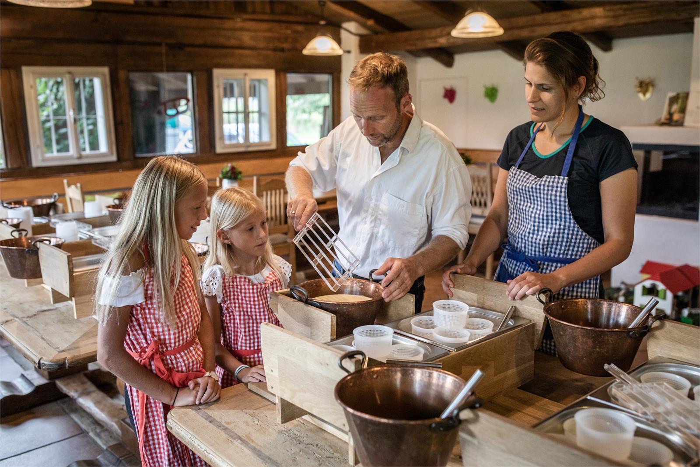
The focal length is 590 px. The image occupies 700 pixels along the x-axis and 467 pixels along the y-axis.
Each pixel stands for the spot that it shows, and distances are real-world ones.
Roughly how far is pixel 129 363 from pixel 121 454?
5.00 feet

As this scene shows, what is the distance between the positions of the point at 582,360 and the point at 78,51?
5.72 m

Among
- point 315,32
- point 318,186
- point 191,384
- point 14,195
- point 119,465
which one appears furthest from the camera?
point 315,32

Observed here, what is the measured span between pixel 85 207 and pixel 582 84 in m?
3.14

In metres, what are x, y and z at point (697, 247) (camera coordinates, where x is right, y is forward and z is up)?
(2.74, 4.67, -0.11)

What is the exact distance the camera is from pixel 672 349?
1.27 metres

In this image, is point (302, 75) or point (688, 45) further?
point (302, 75)

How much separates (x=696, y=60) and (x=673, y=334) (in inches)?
171

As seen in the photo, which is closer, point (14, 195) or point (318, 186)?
point (318, 186)

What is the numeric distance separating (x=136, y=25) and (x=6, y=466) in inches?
181

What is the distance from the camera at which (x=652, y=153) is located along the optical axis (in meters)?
4.95

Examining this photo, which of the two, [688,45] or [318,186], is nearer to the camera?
[318,186]

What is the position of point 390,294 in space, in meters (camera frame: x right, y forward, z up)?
(0.10, 1.47, -0.15)

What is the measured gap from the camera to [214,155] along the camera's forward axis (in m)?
6.80

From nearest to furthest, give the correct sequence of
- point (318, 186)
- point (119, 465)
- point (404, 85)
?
point (404, 85) < point (318, 186) < point (119, 465)

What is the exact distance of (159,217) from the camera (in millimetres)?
1542

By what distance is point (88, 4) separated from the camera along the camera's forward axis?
3033mm

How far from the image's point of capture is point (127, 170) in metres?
6.11

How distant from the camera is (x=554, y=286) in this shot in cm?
150

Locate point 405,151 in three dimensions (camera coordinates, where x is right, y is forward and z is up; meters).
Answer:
(0.18, 1.90, 0.26)

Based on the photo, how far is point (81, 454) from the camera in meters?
2.86

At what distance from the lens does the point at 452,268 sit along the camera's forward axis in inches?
66.6

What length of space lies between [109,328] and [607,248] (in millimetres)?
1287
